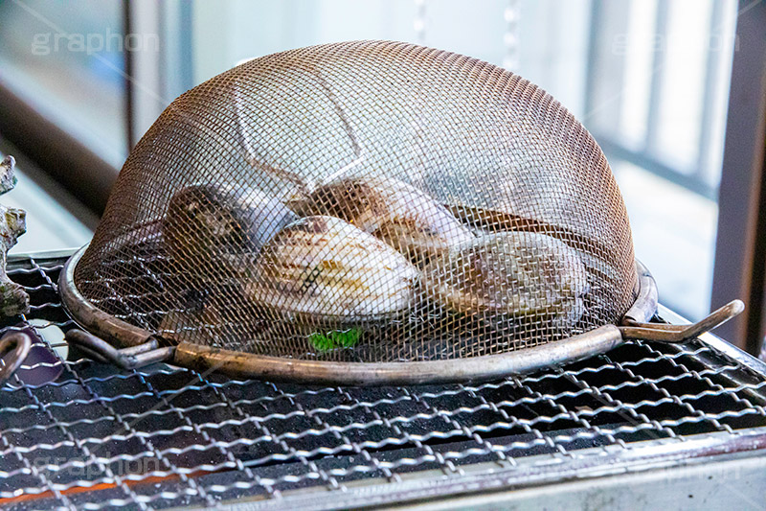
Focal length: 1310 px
- So how long's the grilled clam at (390, 214)?
A. 4.5 cm B. 1.6 cm C. 2.6 cm D. 7.6 cm
- D
- How far do you reckon the grilled clam at (390, 214) is from the dome-shaped mesh strainer at (359, 220) (cm)?
- 1.4 cm
